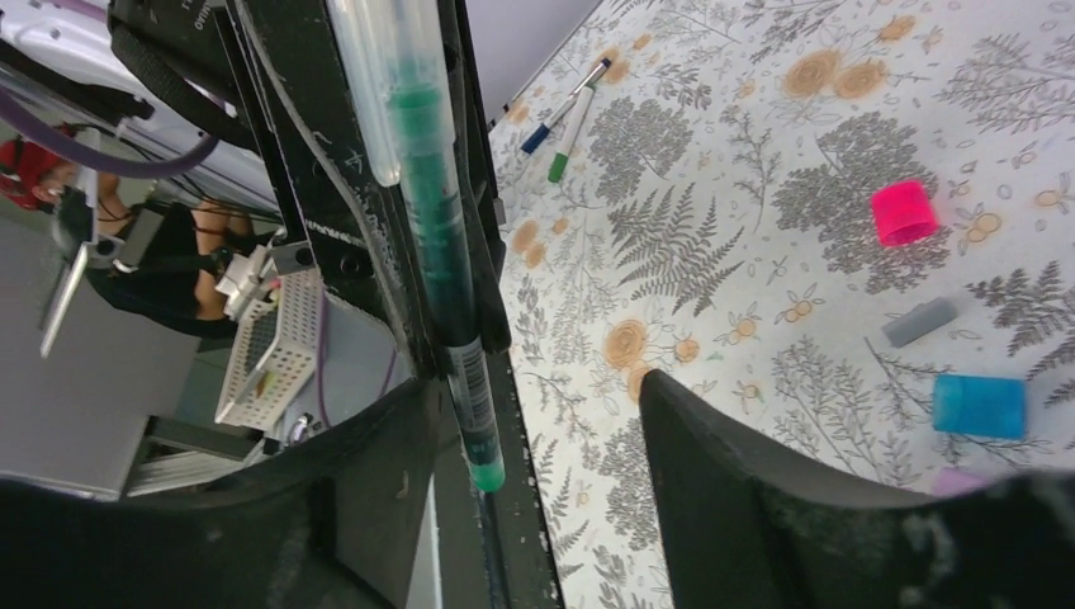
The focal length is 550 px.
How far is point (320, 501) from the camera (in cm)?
6.8
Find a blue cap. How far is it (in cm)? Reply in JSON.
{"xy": [979, 402], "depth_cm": 23.5}
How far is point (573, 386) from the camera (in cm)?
44.1
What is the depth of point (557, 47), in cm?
80.8
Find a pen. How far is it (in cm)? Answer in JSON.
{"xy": [572, 127], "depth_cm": 59.8}
